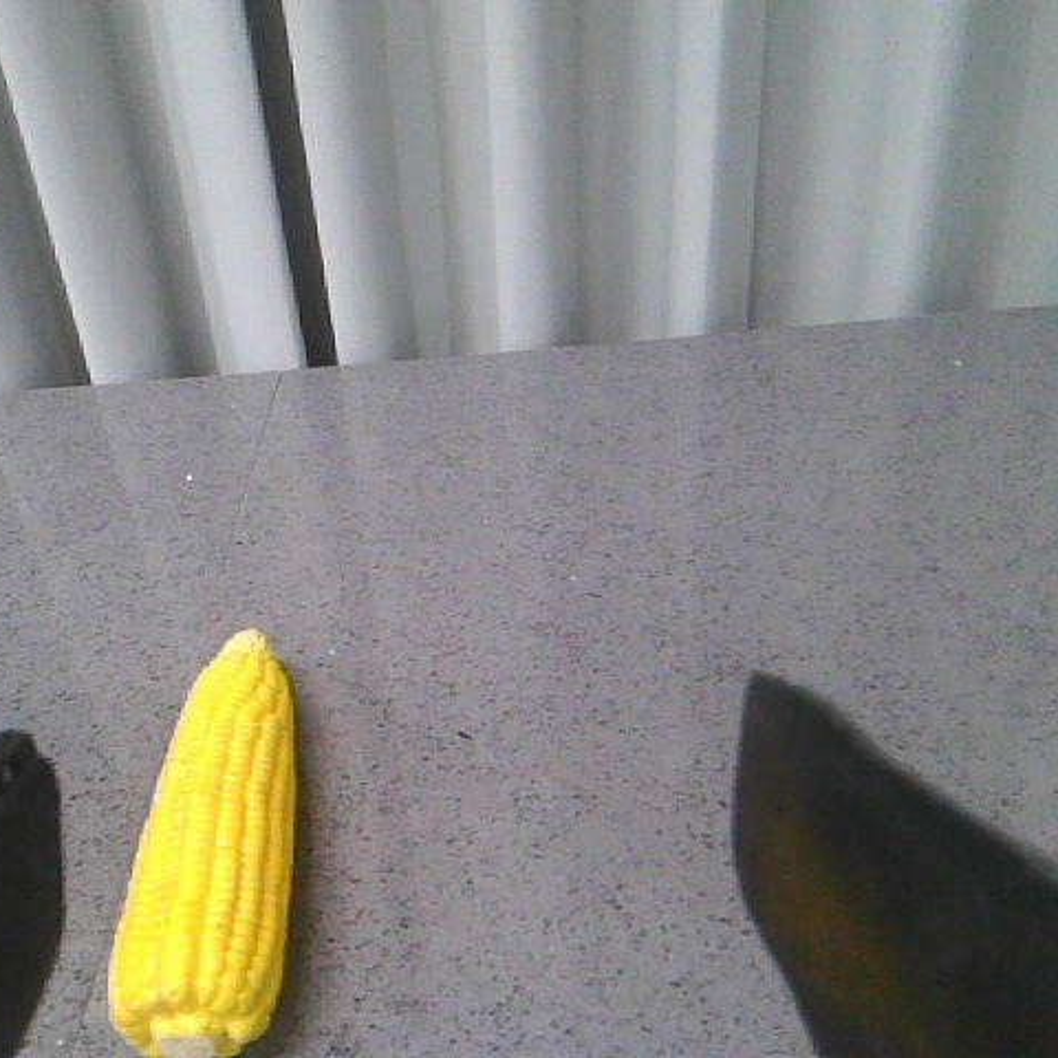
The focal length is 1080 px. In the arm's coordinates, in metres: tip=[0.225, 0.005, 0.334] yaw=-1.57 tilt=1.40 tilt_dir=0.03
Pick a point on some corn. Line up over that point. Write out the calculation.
Corn: at (197, 957)
Where the gripper would land: below the picture
Offset right in the picture ≈ -0.084 m
Offset up in the picture ≈ 0.119 m
Picture right, in the arm's axes = (cos(yaw), sin(yaw)) = (cos(-1.57), sin(-1.57)) = (0.001, -1.000)
Picture up, in the arm's axes = (-sin(yaw), cos(yaw)) = (1.000, 0.001)
Move = offset right * picture right + offset up * picture up = -0.084 * (0.001, -1.000) + 0.119 * (1.000, 0.001) = (0.119, 0.084) m
Target = tip + move = (0.225, 0.005) + (0.119, 0.084) = (0.344, 0.089) m
Length of the move = sqrt(0.119^2 + 0.084^2) = 0.146 m
Lined up before the move (within 0.02 m)? 0.146 >= 0.02, so no
